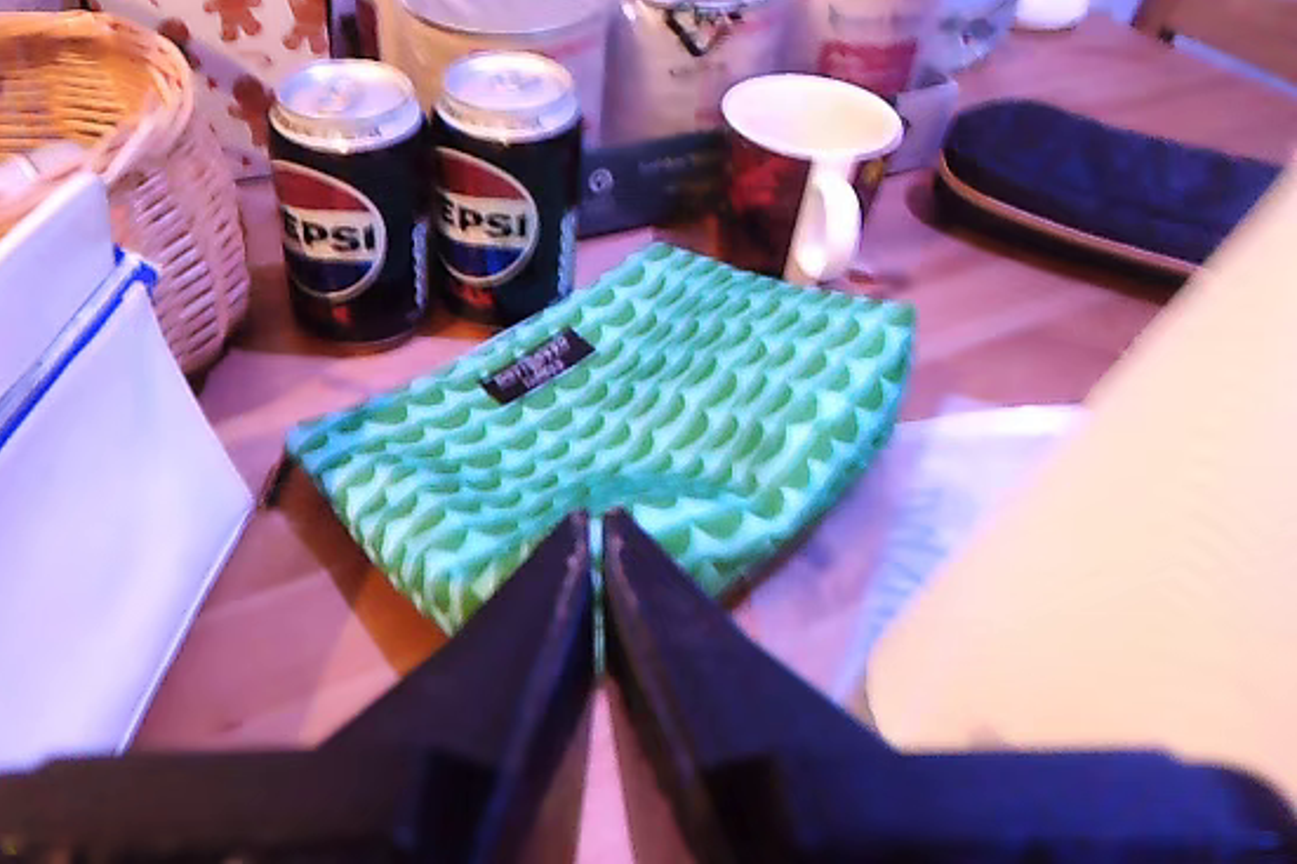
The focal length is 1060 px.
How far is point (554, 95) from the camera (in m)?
0.438
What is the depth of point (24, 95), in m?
0.472
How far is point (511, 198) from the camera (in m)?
0.441
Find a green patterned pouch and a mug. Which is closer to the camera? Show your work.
Green patterned pouch: at (615, 417), depth ≈ 42.1 cm
Mug: at (803, 168), depth ≈ 47.9 cm
Compare the depths: 42.1 < 47.9
Closer: green patterned pouch
